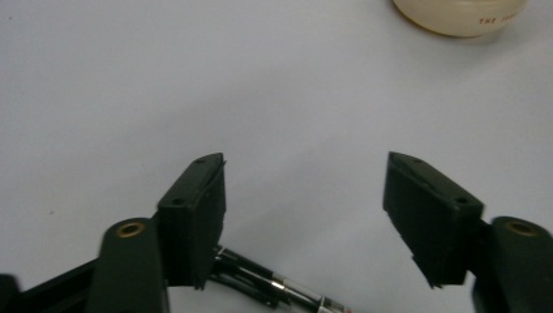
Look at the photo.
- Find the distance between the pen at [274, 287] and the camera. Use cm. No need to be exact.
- 13cm.
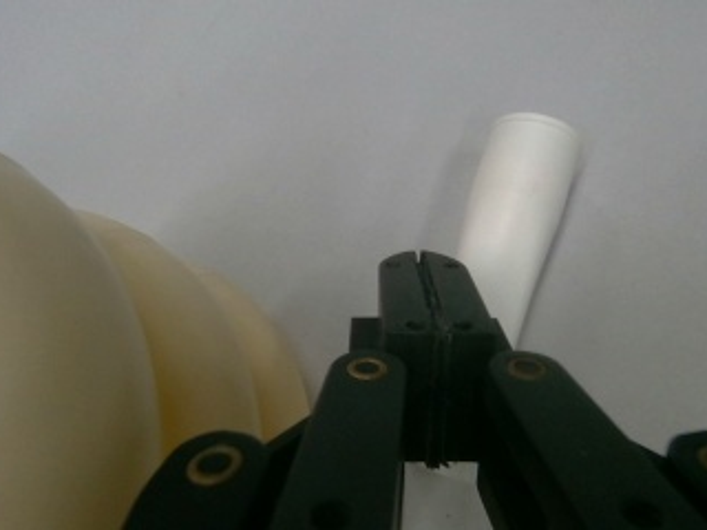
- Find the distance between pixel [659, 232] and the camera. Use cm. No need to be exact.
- 13cm.
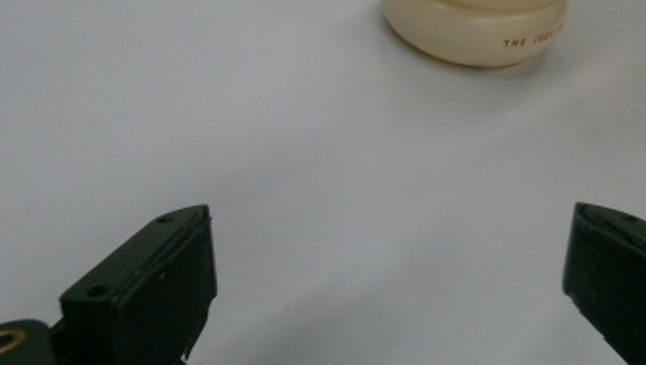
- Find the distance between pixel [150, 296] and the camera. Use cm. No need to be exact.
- 7cm.
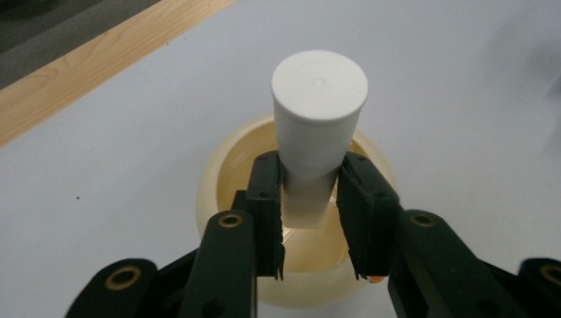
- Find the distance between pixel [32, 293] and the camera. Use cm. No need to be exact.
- 21cm.
